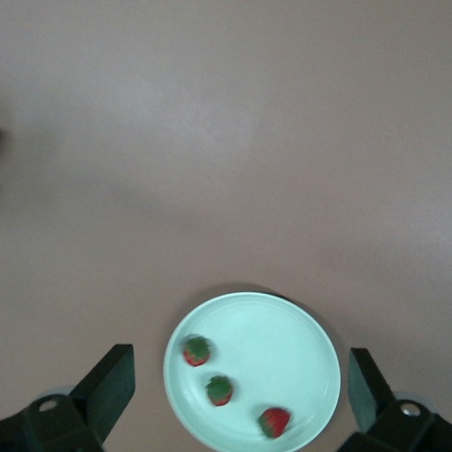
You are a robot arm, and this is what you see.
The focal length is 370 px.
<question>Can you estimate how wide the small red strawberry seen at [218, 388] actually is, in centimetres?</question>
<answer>About 2.9 cm, judging by the image.</answer>
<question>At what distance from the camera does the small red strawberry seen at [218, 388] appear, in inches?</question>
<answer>Its depth is about 16.3 in.</answer>
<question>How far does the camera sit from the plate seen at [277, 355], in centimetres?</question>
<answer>About 42.4 cm from the camera.</answer>
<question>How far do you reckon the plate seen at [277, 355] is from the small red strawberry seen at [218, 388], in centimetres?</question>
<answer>Just about 7.6 cm.</answer>
